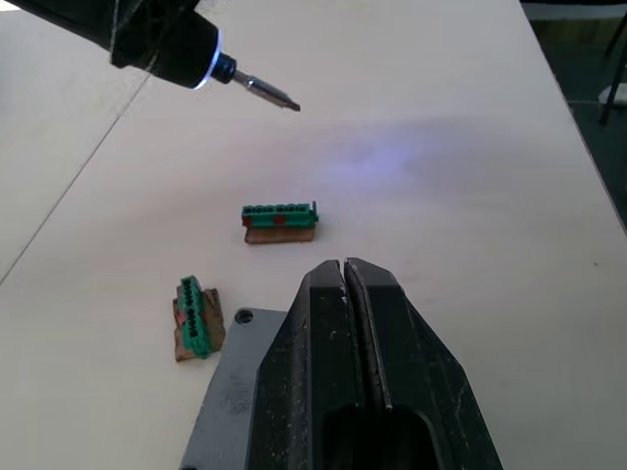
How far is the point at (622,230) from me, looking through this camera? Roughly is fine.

Seen from the camera, the point at (622,230) lies at a depth of 24 centimetres.

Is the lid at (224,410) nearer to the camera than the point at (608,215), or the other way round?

From the camera's viewpoint, the closer of the point at (608,215) and the lid at (224,410) is the lid at (224,410).

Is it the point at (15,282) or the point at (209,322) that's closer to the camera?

For the point at (15,282) versus the point at (209,322), closer to the camera is the point at (209,322).

